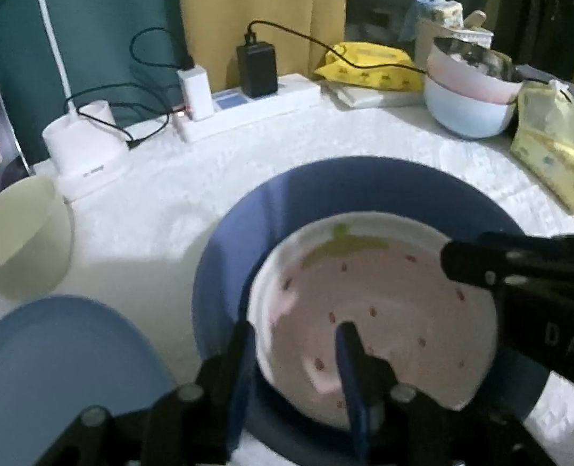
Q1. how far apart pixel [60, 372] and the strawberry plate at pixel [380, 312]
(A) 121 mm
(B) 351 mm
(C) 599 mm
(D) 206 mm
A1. D

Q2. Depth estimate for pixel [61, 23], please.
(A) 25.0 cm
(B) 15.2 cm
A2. A

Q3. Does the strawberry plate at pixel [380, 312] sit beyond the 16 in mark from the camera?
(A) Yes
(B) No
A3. B

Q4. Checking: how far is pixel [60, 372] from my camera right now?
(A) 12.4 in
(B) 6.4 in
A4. B

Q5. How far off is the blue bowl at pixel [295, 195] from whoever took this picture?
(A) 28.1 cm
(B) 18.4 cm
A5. B

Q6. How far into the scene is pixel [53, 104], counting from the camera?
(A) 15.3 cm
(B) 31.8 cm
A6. B

